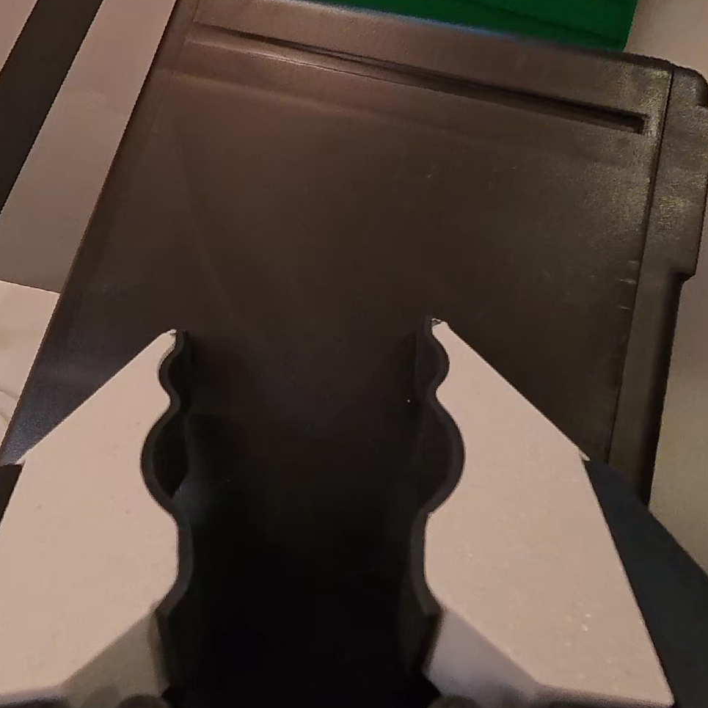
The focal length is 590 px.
Query: Can you tell me whether point (699,630) or point (572,401) is closer to the camera?
Result: point (699,630)
Query: How far are point (533,498) and point (639,356) from each other? (Unit: cm)
Result: approx. 8.7 centimeters
Query: 7 centimeters: is point (529,363) farther than that from the camera? True or false?
Result: true
Query: i need the depth for point (216,37)
(Unit: cm)
Result: approx. 18.1 centimeters
Query: How far is point (639,356) from me, looking through this camera? (Unit: cm)
Result: approx. 15.8 centimeters
